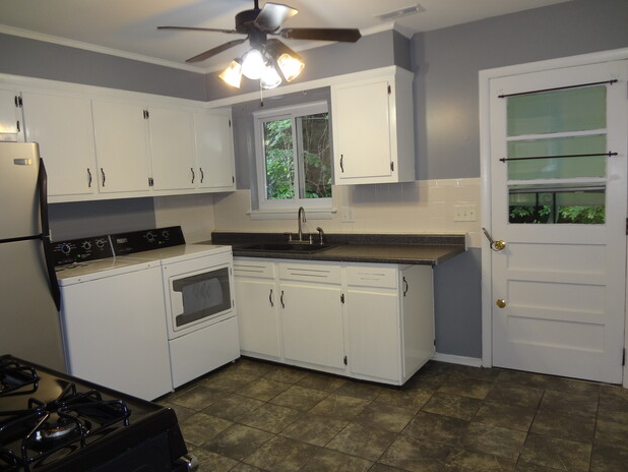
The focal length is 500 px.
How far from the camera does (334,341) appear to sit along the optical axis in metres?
3.54

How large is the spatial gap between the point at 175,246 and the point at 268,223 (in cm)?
85

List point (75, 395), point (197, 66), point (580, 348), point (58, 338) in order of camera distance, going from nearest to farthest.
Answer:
point (75, 395) → point (58, 338) → point (580, 348) → point (197, 66)

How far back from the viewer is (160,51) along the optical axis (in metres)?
3.76

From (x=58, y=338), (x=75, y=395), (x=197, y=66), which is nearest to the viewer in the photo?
(x=75, y=395)

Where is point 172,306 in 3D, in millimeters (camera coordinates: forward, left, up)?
(3471, 984, -490)

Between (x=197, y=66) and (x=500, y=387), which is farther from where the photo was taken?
(x=197, y=66)

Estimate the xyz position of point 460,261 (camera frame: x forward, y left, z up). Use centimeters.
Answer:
(365, -107, -19)

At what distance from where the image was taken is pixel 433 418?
2.94 metres

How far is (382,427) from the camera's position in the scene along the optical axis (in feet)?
9.41

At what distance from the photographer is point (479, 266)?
3.58m

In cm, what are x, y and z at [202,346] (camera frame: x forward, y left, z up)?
(371, 83, -82)

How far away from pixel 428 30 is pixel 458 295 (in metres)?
1.92

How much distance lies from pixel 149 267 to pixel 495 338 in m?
2.46

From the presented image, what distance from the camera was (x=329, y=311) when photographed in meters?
3.53

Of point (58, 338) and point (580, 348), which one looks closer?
point (58, 338)

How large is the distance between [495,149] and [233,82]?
1849 mm

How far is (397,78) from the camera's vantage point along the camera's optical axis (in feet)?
11.4

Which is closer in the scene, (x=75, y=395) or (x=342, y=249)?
(x=75, y=395)

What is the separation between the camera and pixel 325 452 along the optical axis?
8.68 ft

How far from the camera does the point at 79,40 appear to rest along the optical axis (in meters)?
3.39

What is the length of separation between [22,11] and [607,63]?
11.3 ft

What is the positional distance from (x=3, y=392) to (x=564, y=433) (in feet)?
8.71
